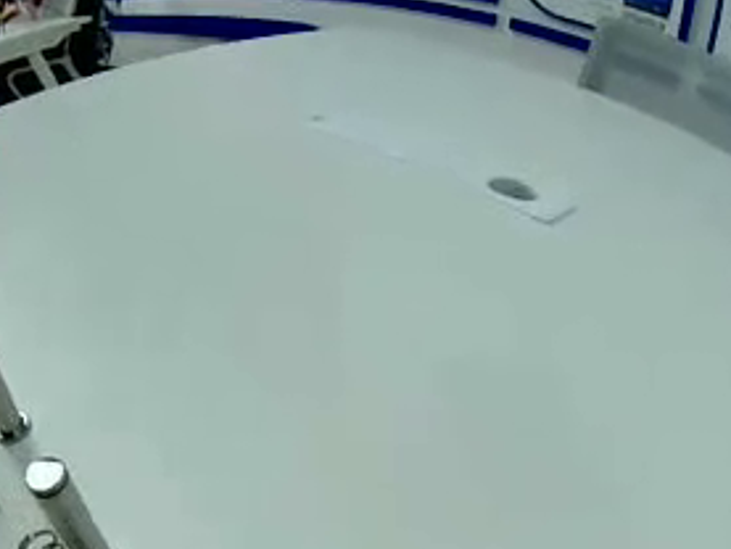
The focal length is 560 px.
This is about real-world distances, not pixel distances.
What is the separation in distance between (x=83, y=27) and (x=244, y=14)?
116.5 centimetres

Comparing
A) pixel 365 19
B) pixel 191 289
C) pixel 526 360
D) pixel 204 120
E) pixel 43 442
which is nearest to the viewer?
pixel 43 442

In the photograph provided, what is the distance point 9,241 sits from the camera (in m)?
0.332

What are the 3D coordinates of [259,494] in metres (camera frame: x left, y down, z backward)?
(0.037, 0.077, -0.183)

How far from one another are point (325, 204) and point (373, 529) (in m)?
0.246

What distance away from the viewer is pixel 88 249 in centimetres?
32.1

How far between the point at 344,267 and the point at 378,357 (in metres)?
0.076

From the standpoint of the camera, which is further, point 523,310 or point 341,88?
point 341,88

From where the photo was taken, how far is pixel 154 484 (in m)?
0.182

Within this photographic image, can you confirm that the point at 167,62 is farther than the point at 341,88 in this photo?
Yes

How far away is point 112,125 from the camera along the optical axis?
538 mm

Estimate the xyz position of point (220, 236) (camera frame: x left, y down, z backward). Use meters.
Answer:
(0.088, -0.026, -0.336)

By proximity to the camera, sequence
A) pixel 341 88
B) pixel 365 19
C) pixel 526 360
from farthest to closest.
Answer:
pixel 365 19, pixel 341 88, pixel 526 360

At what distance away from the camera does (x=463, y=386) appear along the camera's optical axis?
241 mm

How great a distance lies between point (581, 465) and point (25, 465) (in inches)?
8.95

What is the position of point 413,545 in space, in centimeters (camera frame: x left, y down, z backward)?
(-1.7, 9.0, -17.2)

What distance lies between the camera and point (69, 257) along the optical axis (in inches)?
12.35

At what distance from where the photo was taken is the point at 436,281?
0.310 meters

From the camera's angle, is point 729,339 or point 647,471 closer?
point 647,471

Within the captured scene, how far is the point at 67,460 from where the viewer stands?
0.187m

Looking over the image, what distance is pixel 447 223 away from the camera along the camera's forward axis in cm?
37.1

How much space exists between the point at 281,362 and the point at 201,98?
473mm

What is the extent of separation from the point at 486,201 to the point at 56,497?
0.355m
